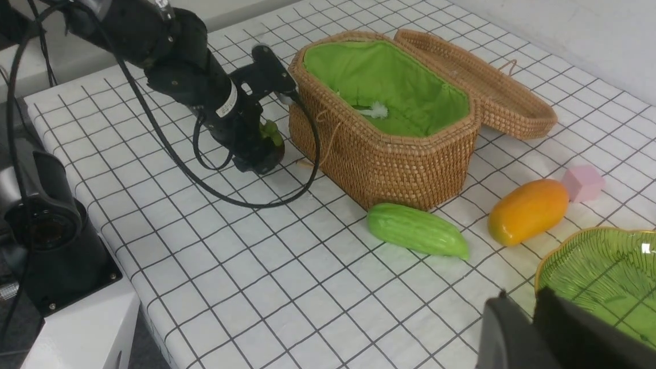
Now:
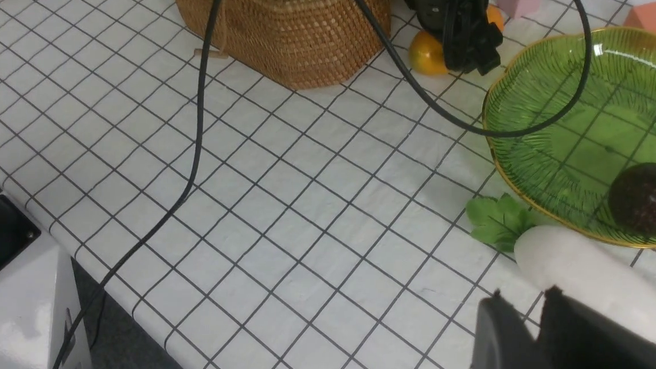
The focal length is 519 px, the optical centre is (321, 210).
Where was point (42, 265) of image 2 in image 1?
[116, 305]
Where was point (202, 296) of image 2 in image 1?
out of view
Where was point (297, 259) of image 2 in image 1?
[344, 362]
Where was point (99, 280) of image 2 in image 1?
[163, 333]
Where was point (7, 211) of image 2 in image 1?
[102, 252]
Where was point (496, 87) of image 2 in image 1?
[550, 257]
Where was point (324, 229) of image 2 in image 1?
[373, 341]
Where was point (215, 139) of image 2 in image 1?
[293, 235]
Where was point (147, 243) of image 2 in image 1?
[213, 310]
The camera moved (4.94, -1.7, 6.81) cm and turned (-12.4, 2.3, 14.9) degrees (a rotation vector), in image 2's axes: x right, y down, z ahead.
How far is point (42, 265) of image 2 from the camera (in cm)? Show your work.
Same point in image 1: (116, 305)
Lens distortion: small
Without the rotation = (116, 305) rotated by (12.4, -2.3, -14.9) degrees = (114, 245)
Shift in x = 114 - 42 = 72 px
Pixels from centre = 114 - 321 = -207 px
Depth = (focal length × move right - pixels from centre × move ahead) / shift = (519 × 4.94 - (-207) × 6.81) / 72 = (2563.86 - (-1409.67)) / 72 = 3973.53 / 72 = 55.2 cm
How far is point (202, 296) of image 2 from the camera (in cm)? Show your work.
Same point in image 1: out of view, so can't triangulate
Depth ≈ 49.6 cm
